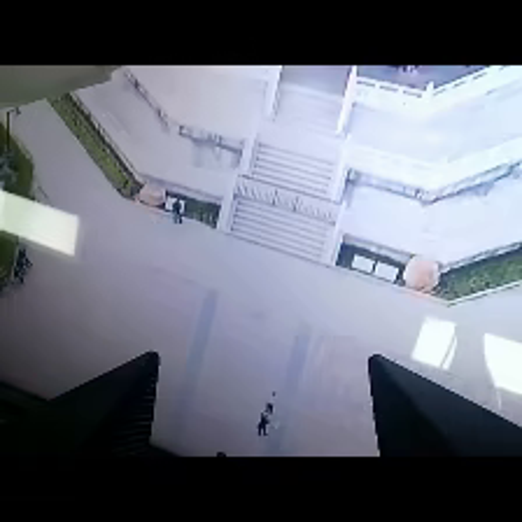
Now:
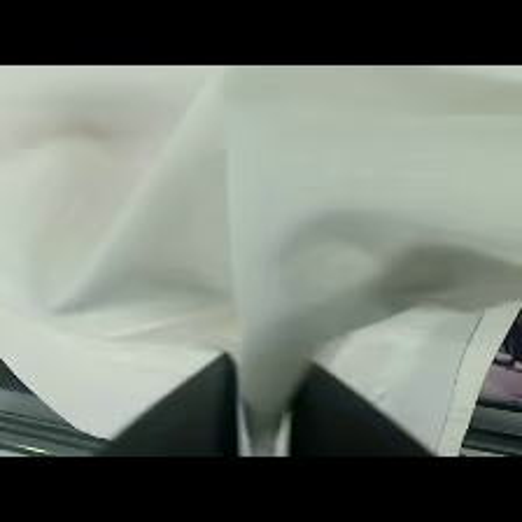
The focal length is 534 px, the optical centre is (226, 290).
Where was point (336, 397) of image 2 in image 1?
on the gripper
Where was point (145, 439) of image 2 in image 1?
on the gripper
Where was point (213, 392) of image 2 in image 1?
on the gripper
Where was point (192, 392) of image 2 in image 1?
on the gripper
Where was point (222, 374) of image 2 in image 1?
on the gripper
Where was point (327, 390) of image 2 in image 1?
on the gripper
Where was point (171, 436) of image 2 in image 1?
on the gripper
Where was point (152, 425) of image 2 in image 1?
on the gripper
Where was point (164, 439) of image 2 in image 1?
on the gripper
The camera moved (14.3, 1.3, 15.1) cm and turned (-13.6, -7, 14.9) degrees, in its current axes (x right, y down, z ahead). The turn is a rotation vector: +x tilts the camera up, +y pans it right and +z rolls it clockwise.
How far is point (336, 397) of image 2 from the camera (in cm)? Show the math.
Same point in image 1: it moves with the camera, so can't triangulate
Estimated depth ≈ 12.7 cm
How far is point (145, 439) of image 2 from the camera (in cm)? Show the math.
Same point in image 1: it moves with the camera, so can't triangulate
Estimated depth ≈ 10.6 cm
